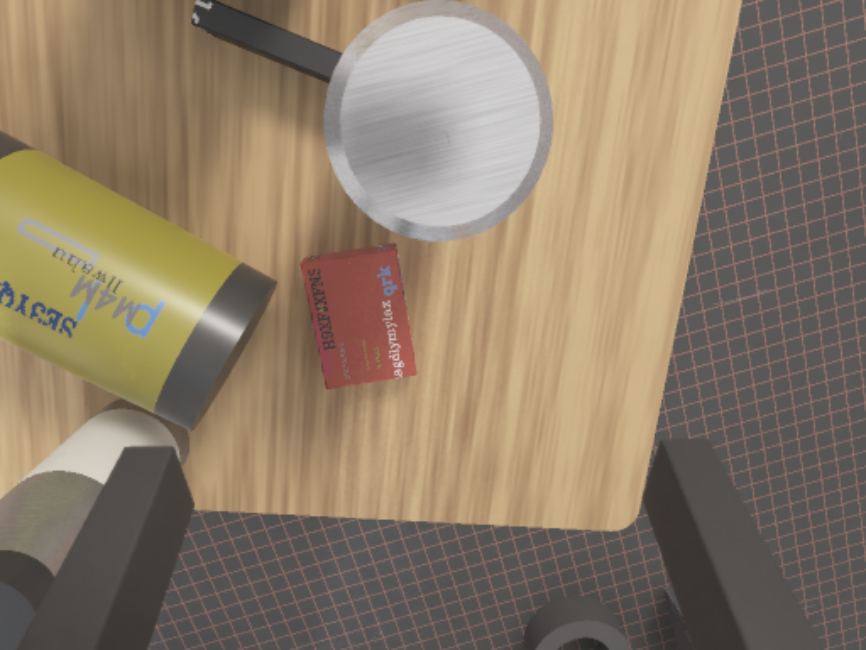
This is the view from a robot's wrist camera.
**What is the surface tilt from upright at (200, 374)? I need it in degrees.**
89

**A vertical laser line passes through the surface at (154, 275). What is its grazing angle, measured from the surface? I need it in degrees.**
48

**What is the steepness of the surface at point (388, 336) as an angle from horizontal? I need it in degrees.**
0

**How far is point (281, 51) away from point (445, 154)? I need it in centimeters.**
12.7

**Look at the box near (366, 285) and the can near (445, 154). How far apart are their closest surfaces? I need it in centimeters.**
1.9

